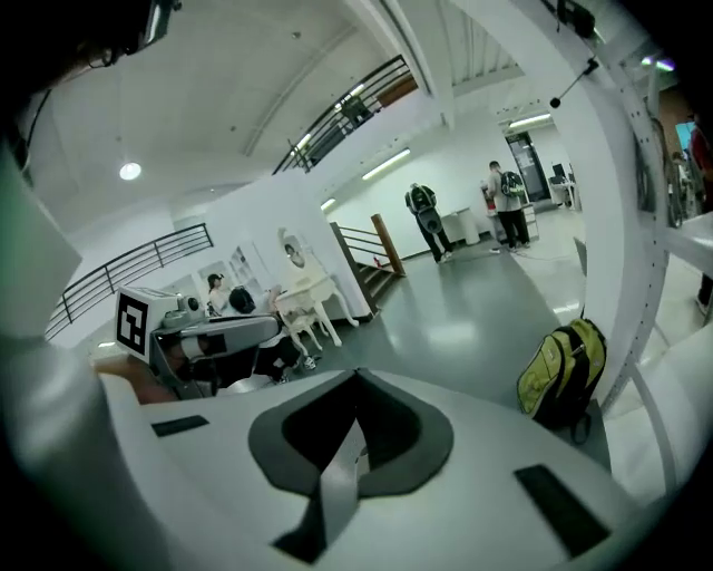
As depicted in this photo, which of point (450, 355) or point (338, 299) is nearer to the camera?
point (450, 355)

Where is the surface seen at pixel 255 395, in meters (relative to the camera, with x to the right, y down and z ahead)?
(-0.051, 0.052, 0.066)

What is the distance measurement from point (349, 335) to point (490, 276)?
183.1 centimetres

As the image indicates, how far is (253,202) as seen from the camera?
7.182ft

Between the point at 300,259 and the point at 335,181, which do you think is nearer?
the point at 300,259

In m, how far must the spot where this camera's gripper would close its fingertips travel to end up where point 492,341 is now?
1.284

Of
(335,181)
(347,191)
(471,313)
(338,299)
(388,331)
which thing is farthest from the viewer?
(347,191)

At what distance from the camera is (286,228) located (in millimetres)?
2083

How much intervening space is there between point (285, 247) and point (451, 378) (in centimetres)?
239.6

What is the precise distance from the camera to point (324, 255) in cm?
199.4

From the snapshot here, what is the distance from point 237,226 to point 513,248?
5057 mm

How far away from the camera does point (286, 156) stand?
3.281 metres

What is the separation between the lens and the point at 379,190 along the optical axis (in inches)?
146.18

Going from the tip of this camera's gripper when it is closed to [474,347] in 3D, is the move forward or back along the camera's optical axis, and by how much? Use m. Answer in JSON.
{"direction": "forward", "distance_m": 0.895}

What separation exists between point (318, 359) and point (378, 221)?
245.4 cm

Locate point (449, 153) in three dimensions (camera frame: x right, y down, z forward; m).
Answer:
(1.839, -2.752, 2.652)

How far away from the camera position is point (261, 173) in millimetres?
4972

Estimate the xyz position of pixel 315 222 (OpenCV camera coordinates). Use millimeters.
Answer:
(-510, -771, 1870)

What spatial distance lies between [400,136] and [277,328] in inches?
152.04

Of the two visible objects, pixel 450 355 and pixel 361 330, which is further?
pixel 361 330

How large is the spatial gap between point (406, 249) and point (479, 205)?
1947mm

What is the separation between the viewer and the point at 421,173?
3.109 m

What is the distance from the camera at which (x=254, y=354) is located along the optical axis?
179 millimetres

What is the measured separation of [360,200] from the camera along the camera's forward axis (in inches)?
158.97

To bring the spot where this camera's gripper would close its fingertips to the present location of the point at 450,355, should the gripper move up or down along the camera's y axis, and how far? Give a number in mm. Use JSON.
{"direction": "down", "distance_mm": 419}

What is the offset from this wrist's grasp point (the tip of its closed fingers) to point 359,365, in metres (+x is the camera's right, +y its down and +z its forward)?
(0.006, 0.622, 1.293)

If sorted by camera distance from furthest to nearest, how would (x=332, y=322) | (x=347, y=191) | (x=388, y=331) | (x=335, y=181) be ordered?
1. (x=347, y=191)
2. (x=335, y=181)
3. (x=332, y=322)
4. (x=388, y=331)
